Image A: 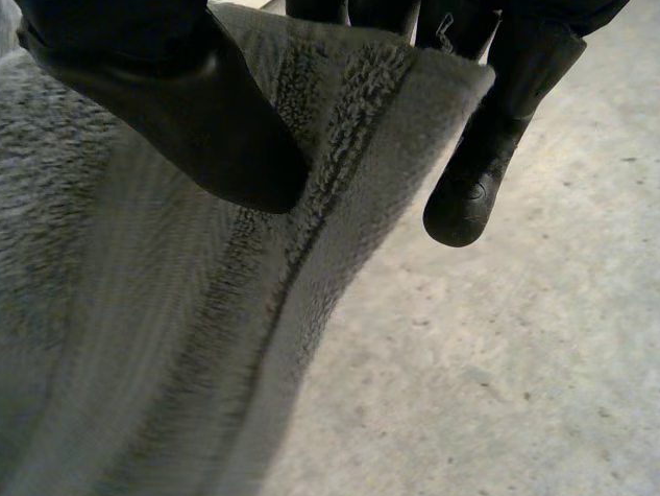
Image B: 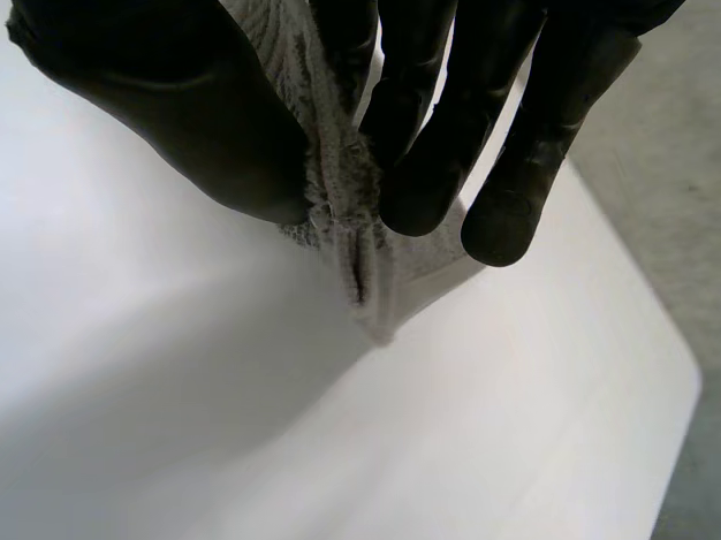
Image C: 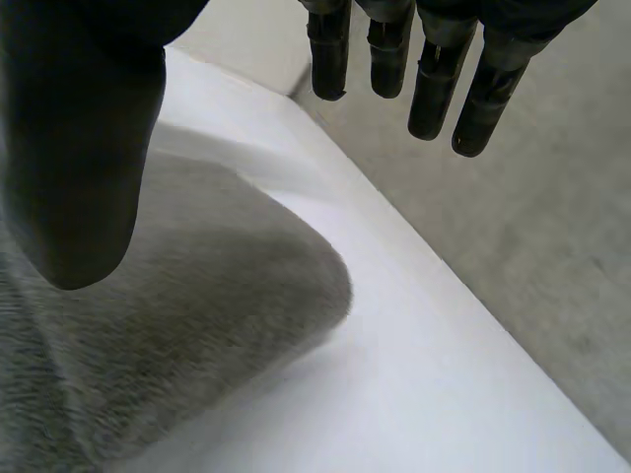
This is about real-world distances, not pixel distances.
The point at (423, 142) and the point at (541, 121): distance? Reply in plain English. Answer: I get 0.188 m.
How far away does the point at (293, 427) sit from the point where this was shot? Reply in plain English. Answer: Estimated at 0.278 m.
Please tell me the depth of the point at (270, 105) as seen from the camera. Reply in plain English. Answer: The point at (270, 105) sits about 0.766 m away.
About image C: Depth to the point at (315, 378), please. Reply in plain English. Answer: Looks like 0.323 m.
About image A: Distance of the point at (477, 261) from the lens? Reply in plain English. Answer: Depth: 0.710 m.
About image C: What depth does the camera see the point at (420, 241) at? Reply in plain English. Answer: I'd estimate 0.668 m.
